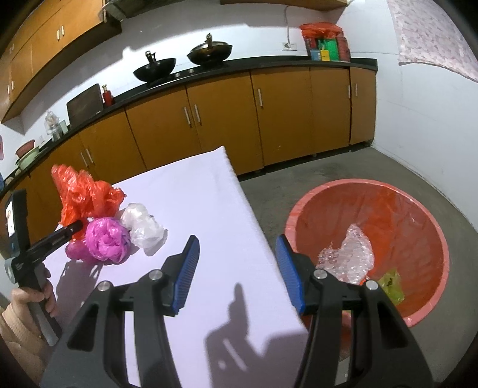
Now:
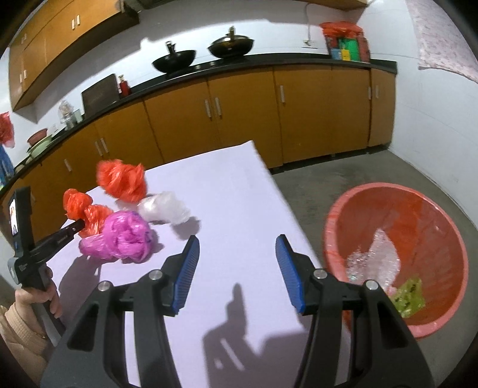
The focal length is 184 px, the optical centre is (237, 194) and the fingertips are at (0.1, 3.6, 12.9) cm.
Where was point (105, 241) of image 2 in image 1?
[88, 244]
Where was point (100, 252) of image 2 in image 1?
[84, 255]
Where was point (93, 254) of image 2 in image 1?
[78, 257]
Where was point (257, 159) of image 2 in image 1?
[226, 163]
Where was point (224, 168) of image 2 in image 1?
[196, 174]
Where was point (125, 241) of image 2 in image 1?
[104, 244]
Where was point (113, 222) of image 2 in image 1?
[93, 228]
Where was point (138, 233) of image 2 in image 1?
[115, 237]
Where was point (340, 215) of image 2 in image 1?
[302, 212]
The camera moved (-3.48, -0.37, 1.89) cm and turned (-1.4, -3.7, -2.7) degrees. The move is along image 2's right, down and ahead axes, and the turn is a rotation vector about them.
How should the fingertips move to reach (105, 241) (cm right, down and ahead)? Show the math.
In image 1: (88, 244)
Lens distortion: too large to triangulate
Estimated depth ≈ 20.4 cm
Right of the camera ≈ -18.7 cm
Down from the camera ≈ 6.5 cm
From the fingertips = (right, down, depth) − fingertips = (-18.7, 6.5, 20.4) − (0.1, 3.6, 12.9) = (-18.8, 2.9, 7.5) cm
Between the fingers? no
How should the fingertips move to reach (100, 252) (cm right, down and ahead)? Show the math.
In image 1: (84, 255)
Lens distortion: too large to triangulate
Estimated depth ≈ 20.8 cm
Right of the camera ≈ -20.6 cm
Down from the camera ≈ 8.6 cm
From the fingertips = (right, down, depth) − fingertips = (-20.6, 8.6, 20.8) − (0.1, 3.6, 12.9) = (-20.7, 5.0, 7.9) cm
Between the fingers? no
